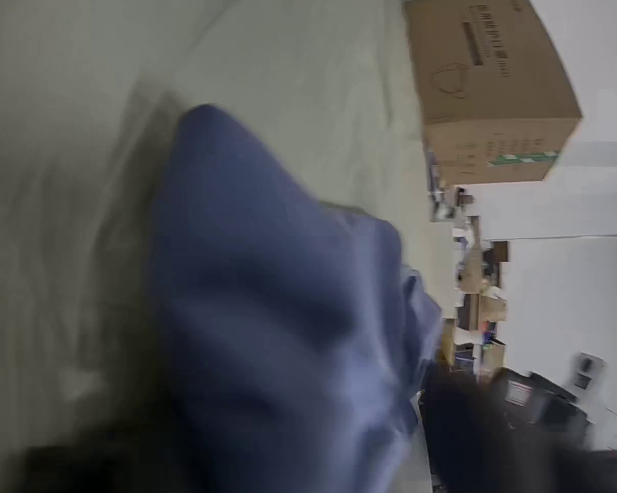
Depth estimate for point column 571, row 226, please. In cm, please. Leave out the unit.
217.4

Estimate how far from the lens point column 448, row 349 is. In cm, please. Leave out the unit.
157.8

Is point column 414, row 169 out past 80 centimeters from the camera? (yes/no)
no

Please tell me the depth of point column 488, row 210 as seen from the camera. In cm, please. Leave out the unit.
262.4

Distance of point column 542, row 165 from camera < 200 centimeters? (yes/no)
yes

